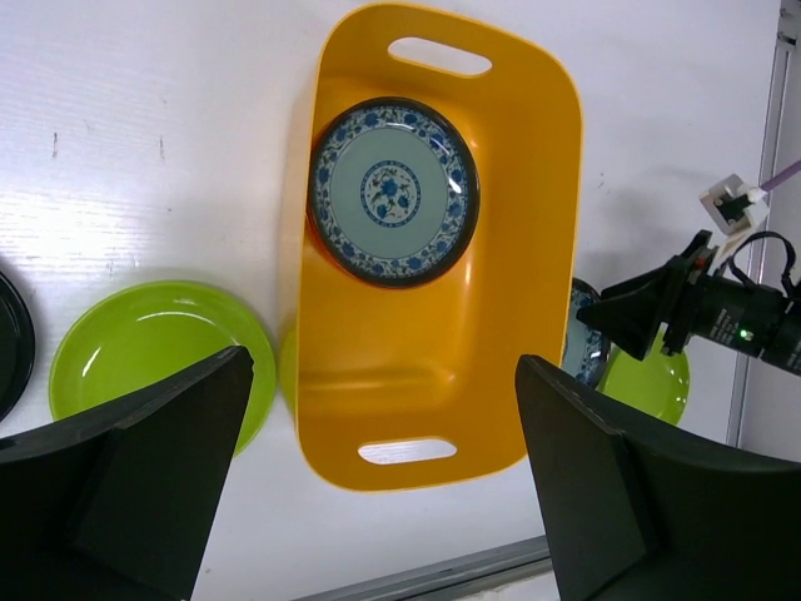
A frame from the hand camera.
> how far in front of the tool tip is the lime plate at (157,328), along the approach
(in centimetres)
roughly 12.9 centimeters
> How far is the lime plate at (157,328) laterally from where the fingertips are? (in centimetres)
left 17.2 centimeters
